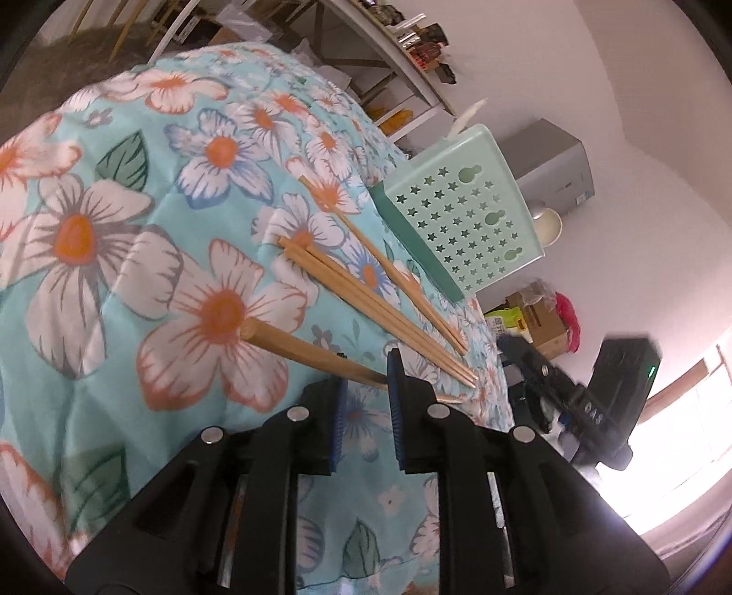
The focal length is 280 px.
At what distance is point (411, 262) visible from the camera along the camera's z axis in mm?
287

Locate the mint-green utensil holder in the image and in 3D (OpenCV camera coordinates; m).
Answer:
[458,220], at (0.095, -0.074, 0.279)

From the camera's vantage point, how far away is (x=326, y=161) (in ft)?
0.664

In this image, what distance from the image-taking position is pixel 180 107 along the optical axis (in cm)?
9.4

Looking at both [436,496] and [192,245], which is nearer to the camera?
[192,245]

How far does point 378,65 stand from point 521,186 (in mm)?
1337

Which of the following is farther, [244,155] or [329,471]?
[244,155]

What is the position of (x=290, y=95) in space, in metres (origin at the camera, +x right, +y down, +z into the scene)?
(-0.073, -0.185, 0.211)

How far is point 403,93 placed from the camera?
1.789 meters

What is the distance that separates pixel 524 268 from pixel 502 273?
2.112 m

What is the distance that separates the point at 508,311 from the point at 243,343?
69.97 inches

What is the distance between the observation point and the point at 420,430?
0.240ft

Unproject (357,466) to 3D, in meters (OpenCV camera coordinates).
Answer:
(-0.005, 0.073, 0.101)

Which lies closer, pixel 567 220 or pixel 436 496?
pixel 436 496

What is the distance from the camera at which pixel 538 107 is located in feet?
5.815

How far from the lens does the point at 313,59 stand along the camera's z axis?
109.4 cm

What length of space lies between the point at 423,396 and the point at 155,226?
0.358 feet

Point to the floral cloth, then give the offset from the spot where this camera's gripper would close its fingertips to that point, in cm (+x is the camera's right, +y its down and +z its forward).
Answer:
(137, 229), offset (-7.6, -5.5, -6.2)

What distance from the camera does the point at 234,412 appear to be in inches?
3.00
